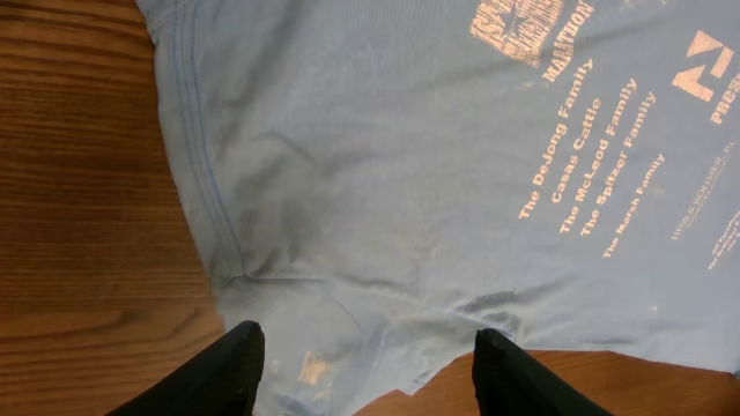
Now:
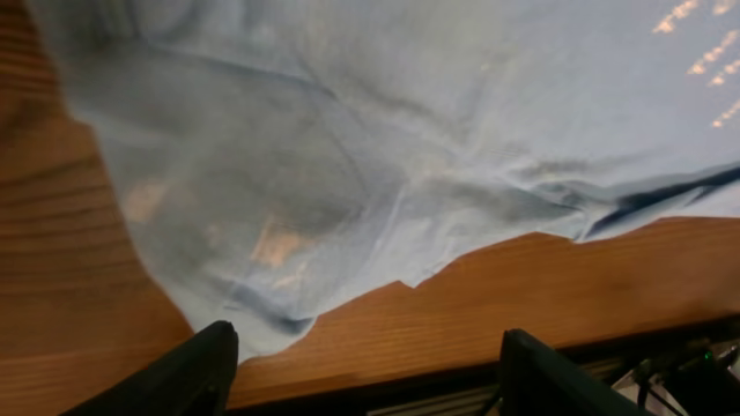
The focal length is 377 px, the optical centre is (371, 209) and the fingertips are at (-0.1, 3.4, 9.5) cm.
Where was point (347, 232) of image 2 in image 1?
[354, 358]
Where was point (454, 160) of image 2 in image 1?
[415, 307]
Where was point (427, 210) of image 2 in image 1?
[404, 340]
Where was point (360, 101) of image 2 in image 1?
[350, 285]
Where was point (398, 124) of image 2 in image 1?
[374, 292]
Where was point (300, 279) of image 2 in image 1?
[329, 392]
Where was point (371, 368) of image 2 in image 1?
out of view
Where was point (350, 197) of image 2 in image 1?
[354, 336]
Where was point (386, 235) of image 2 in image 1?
[379, 358]
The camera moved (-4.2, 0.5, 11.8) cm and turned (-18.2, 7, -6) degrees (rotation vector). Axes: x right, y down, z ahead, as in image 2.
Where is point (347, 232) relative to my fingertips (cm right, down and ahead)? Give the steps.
Match in image 1: (354, 358)
Lens distortion: small
With the camera's turn undone = (354, 358) rotated by (18.2, -7, 6) degrees = (301, 228)
Parallax in x = 301 - 347 = -46 px
Pixels from centre = 301 - 371 = -70 px
Depth = (focal length * move right - pixels from centre * move ahead) / parallax = (377 * (-4.2) - (-70) * 11.8) / (-46) = (-1583.4 - (-826)) / (-46) = -757.4 / (-46) = 16.5 cm
Right of the camera = (x - centre x) * depth / focal length = (347 - 371) * 16.5 / 377 = -1.1 cm
Down from the camera = (y - centre y) * depth / focal length = (232 - 209) * 16.5 / 377 = 1.0 cm
From the fingertips = (right, down, depth) - fingertips = (-1.1, 1.0, 16.5) - (-0.1, 3.4, 9.5) = (-1.0, -2.4, 7.0) cm
Would closing now pinch that exact spot? no
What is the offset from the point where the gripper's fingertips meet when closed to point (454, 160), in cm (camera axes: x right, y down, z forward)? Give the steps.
Match in image 1: (415, 307)
Lens distortion: small
With the camera's turn undone = (415, 307) rotated by (18.2, -7, 6) degrees = (364, 186)
Parallax in x = 364 - 454 = -90 px
Pixels from centre = 364 - 371 = -7 px
Depth = (focal length * move right - pixels from centre * move ahead) / parallax = (377 * (-4.2) - (-7) * 11.8) / (-90) = (-1583.4 - (-82.6)) / (-90) = -1500.8 / (-90) = 16.7 cm
Right of the camera = (x - centre x) * depth / focal length = (454 - 371) * 16.7 / 377 = 3.7 cm
Down from the camera = (y - centre y) * depth / focal length = (160 - 209) * 16.7 / 377 = -2.2 cm
From the fingertips = (right, down, depth) - fingertips = (3.7, -2.2, 16.7) - (-0.1, 3.4, 9.5) = (3.8, -5.6, 7.2) cm
Would closing now pinch that exact spot? no
